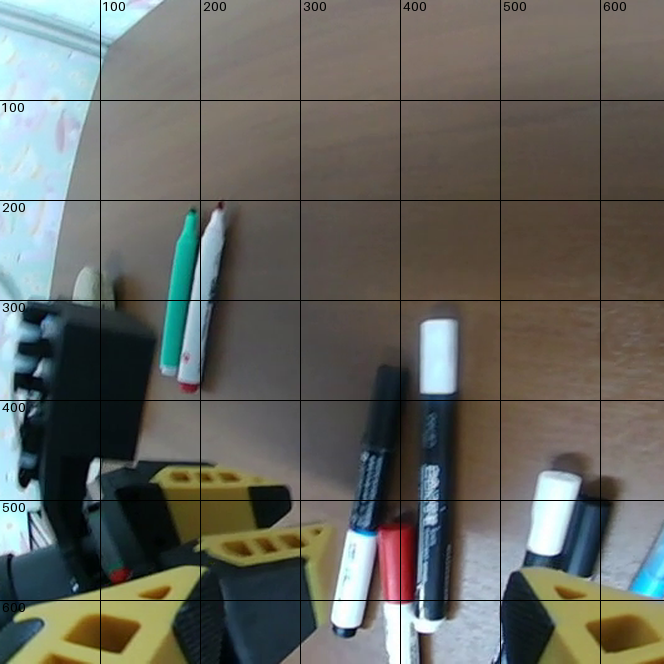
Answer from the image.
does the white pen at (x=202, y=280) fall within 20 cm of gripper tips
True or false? False
